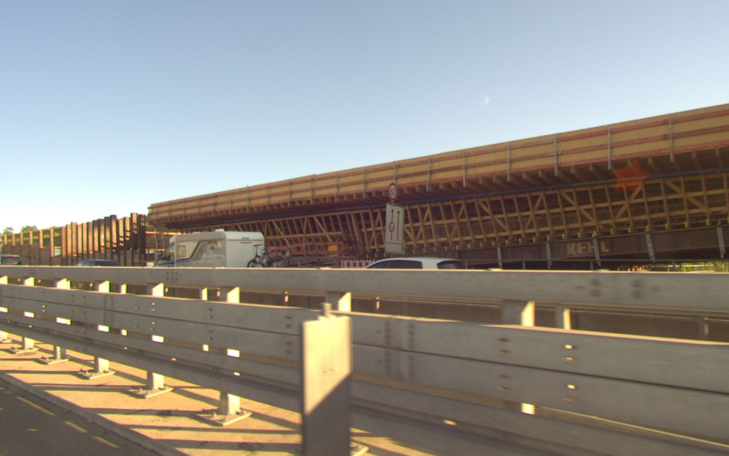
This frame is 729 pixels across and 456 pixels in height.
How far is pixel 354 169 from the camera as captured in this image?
24572 millimetres

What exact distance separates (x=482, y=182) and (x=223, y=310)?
12990 millimetres

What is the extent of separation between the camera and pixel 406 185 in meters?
22.6

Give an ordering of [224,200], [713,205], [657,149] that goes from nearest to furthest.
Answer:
[657,149] → [713,205] → [224,200]

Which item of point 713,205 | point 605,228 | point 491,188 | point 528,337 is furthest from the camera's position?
point 491,188

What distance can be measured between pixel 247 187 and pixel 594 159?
63.8 ft

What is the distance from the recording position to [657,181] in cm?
2038

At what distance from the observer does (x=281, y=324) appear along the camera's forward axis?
34.0 ft

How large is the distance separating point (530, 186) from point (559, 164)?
7.62 ft

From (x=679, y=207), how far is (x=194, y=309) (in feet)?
57.2

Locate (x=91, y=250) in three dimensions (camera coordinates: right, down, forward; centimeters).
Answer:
(-2424, 189, 4366)

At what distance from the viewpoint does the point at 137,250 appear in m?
38.8

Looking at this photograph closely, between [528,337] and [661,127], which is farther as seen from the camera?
[661,127]

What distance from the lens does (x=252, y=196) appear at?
29.4 metres

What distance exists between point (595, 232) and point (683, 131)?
4.80 meters

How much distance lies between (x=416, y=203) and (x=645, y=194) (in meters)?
9.64

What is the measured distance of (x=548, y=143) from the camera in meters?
18.7

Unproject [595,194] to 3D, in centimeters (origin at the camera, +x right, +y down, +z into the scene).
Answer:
(1006, -139, 2207)

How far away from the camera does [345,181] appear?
24847 mm

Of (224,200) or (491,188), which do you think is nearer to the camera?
(491,188)

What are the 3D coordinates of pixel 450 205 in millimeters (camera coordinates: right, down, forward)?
(3975, -983, 23210)

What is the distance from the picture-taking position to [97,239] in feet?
141
